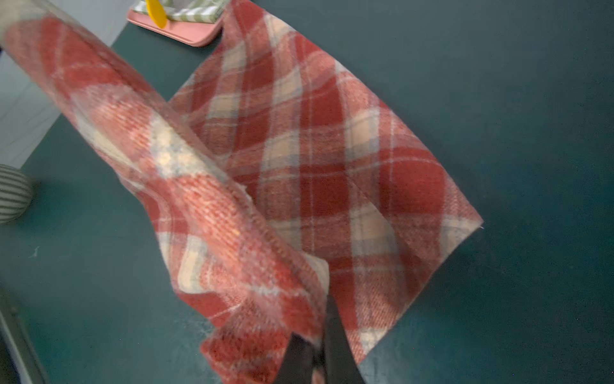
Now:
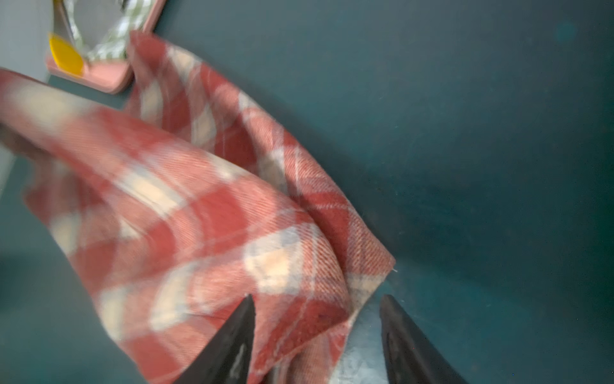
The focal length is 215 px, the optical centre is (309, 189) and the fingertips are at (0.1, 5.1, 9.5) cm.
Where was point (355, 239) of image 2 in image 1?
[451, 190]
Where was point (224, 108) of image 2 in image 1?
[315, 71]
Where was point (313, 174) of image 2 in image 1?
[409, 134]
